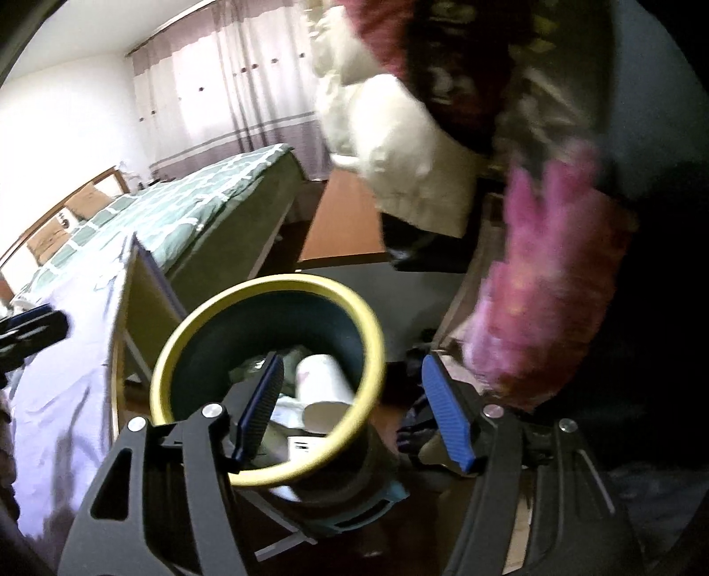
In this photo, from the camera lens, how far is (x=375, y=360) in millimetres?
205

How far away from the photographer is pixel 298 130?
2369 millimetres

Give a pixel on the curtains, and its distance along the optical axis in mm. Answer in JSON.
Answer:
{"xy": [231, 89], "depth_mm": 2079}

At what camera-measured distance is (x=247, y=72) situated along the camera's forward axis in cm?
197.4

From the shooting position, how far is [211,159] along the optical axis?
8.350 ft

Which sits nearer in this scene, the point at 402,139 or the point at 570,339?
the point at 570,339

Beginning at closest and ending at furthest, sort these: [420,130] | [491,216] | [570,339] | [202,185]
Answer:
[570,339]
[420,130]
[491,216]
[202,185]

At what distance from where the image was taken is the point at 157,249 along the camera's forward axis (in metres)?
0.74

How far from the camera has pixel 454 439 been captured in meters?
0.07

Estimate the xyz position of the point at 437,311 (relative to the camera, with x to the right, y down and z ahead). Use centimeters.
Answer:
(19.7, 5.1, 60.2)

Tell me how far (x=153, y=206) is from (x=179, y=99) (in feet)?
6.18

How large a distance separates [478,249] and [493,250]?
15mm

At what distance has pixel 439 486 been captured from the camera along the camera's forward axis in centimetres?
56.8

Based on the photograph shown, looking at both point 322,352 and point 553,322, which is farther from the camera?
point 322,352

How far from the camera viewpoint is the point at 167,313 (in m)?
0.54

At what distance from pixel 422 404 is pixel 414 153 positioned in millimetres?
514

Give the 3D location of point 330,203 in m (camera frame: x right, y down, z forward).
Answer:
(-0.062, -0.259, 0.786)

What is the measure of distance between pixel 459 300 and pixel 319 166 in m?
2.72
